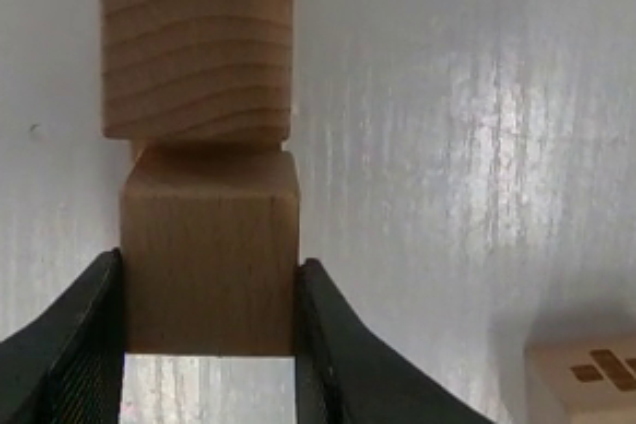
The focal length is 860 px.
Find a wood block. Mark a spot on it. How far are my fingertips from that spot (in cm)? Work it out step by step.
Where the fingertips would meet: pixel (211, 273), depth ≈ 14.9 cm
Wood block: pixel (208, 243), depth ≈ 13.8 cm
Forward = object depth - fingertip depth = 13.8 - 14.9 = -1.1 cm
Right of the fingertips ≈ 0.0 cm
Down from the fingertips ≈ -0.6 cm
Distance = √(forward² + right² + down²) = √((-1.1)² + 0.0² + (-0.6)²) = 1.3 cm
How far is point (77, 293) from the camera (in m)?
0.12
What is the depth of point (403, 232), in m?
0.19
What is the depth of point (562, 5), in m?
0.17
